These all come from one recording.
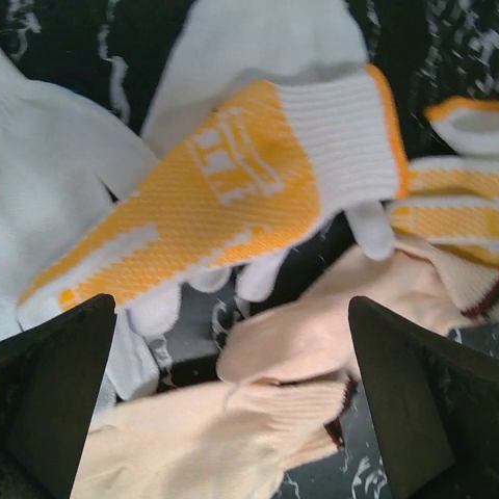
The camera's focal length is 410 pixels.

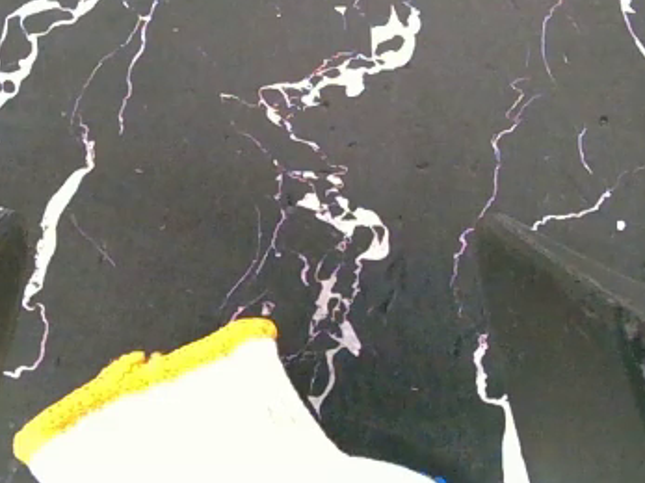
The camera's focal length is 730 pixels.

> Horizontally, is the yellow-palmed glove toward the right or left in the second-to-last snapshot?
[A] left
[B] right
B
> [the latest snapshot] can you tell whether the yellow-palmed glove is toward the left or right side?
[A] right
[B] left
B
